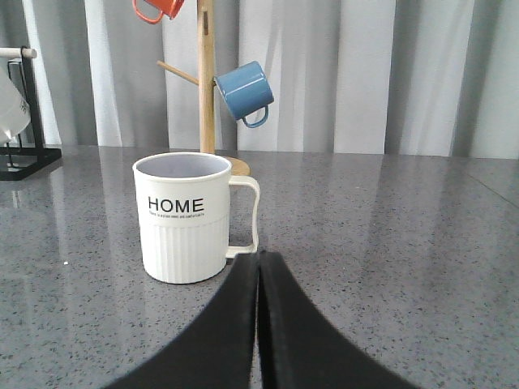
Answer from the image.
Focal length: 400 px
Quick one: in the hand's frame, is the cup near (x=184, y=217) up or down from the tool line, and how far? It's 5.7 centimetres down.
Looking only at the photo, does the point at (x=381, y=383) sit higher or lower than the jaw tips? In the photo, the point at (x=381, y=383) appears lower than the jaw tips.
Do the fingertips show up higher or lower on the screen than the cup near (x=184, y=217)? The fingertips are lower in the shot.
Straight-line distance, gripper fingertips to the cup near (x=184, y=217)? 19.3 centimetres away.
